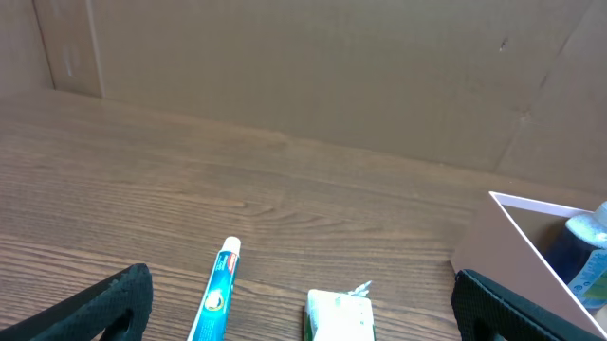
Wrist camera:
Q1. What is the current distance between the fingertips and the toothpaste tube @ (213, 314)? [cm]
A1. 18.3 cm from the fingertips.

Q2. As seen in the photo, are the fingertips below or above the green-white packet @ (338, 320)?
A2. The fingertips appear above the green-white packet @ (338, 320) in the photo.

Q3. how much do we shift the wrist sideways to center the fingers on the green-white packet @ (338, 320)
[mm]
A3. Something like 28 mm to the right.

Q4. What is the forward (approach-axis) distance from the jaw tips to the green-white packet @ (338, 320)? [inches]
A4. About 3.8 in, forward only.

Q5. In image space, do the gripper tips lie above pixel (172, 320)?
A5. Yes.

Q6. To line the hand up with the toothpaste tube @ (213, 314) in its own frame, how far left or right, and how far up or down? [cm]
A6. Go 7.2 cm to the left and 13.7 cm down.

